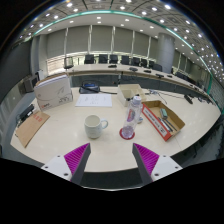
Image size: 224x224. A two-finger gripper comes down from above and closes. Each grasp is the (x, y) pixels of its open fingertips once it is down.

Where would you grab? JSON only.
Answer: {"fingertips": [[129, 99], [143, 109]]}

